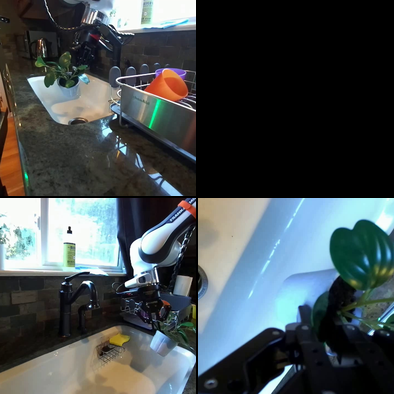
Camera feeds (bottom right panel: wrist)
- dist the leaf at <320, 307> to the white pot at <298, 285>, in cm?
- I'd say 3.8 centimeters.
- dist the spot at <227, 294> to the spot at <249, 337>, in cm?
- I'd say 13.6 centimeters.
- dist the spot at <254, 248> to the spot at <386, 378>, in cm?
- I'd say 39.9 centimeters.
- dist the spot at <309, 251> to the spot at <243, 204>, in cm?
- I'd say 16.0 centimeters.
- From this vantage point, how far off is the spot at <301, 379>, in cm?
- Around 8.7 centimeters.
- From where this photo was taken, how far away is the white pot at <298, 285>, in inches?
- 7.3 inches from the camera.
